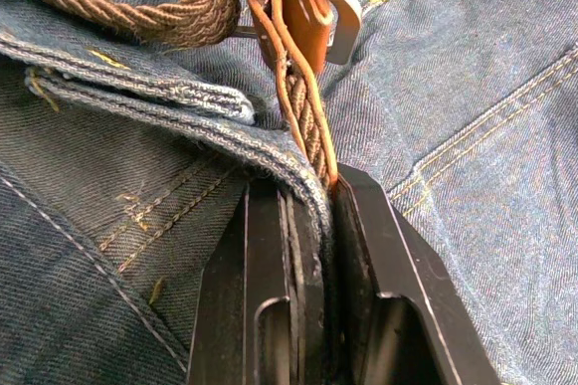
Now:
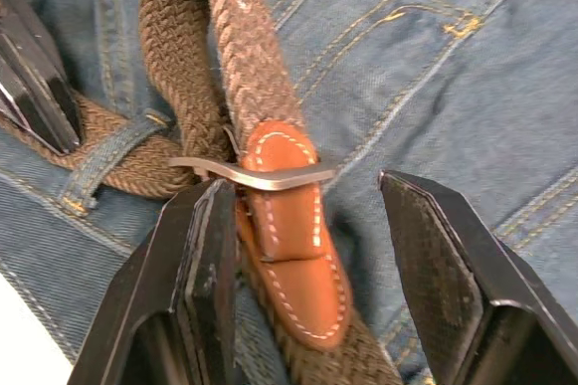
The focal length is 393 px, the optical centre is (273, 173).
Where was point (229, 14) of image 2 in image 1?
out of view
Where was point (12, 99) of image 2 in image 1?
out of view
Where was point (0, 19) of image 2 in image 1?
out of view
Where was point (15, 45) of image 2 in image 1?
out of view
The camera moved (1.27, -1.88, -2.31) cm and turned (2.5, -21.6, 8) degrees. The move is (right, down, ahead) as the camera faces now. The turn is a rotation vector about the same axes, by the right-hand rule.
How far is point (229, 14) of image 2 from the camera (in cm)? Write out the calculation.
Match in image 1: out of view, so can't triangulate
Depth ≈ 11.5 cm
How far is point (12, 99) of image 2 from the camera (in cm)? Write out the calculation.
Match in image 1: out of view, so can't triangulate
Depth ≈ 13.5 cm
